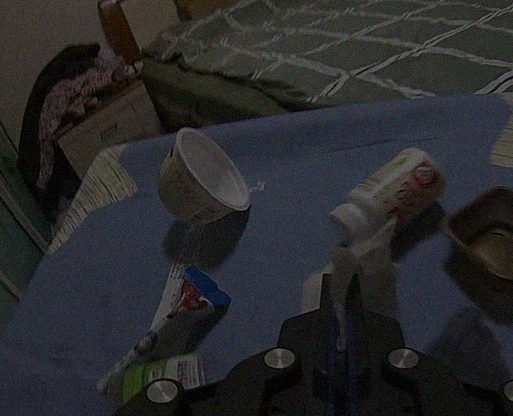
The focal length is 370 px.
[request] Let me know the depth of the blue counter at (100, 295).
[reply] ~34 centimeters
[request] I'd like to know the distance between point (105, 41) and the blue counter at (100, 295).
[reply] ~221 centimeters
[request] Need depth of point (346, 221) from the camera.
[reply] ~25 centimeters
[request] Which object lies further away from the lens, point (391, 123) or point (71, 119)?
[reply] point (71, 119)
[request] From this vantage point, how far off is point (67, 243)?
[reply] ~43 centimeters
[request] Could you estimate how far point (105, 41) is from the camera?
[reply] ~206 centimeters
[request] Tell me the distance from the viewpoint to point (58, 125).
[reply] ~178 centimeters
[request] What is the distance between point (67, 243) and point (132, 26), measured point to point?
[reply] ~206 centimeters
